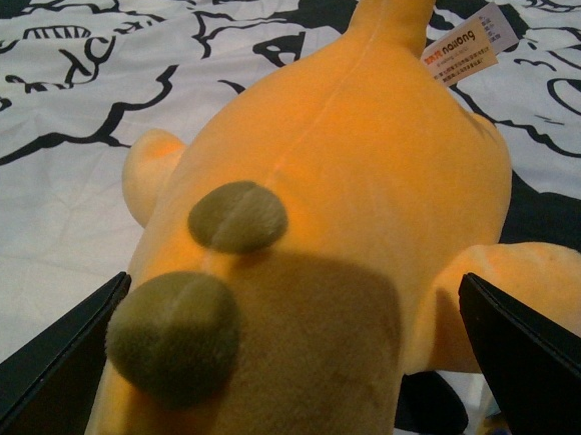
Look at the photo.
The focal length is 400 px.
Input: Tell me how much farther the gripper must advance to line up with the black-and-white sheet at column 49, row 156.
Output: approx. 19.7 cm
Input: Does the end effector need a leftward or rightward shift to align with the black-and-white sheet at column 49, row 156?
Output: left
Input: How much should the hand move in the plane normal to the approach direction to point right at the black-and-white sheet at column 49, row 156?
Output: 16.7 cm to the left; 5.1 cm down
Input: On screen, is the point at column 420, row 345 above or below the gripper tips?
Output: below
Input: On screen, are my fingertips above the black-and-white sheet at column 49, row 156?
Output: no
